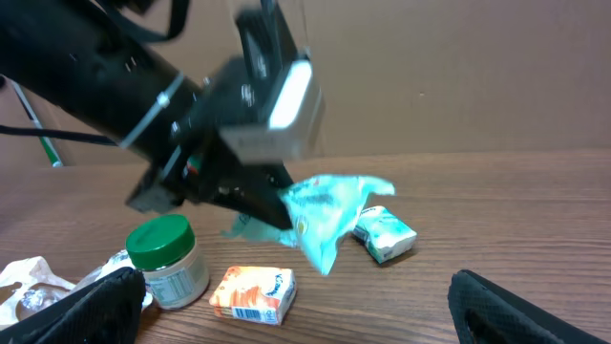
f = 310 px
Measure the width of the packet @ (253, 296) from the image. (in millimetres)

53 millimetres

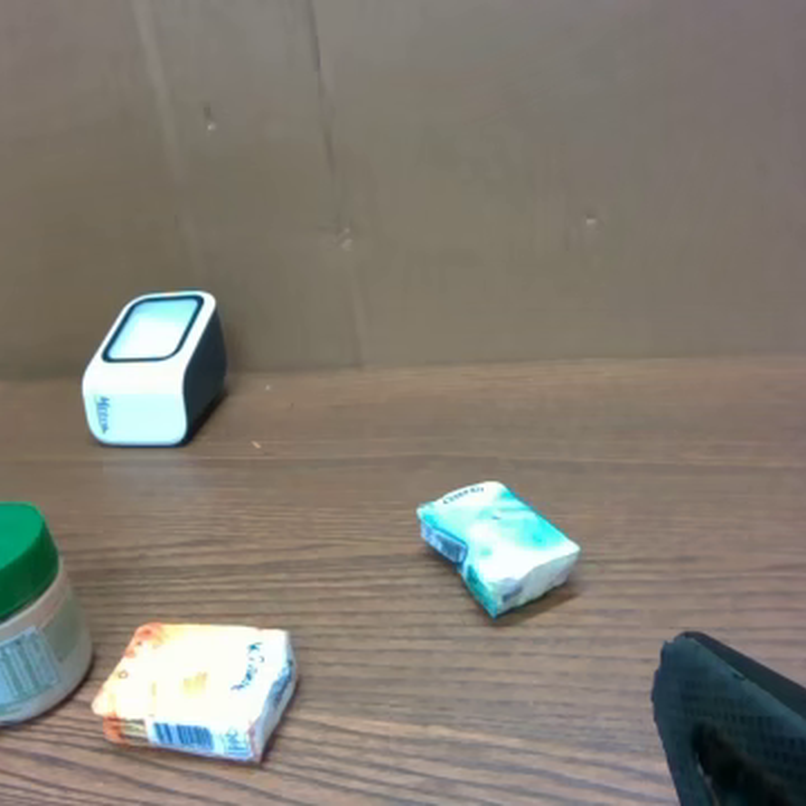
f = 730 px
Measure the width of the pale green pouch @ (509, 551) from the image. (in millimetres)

71 millimetres

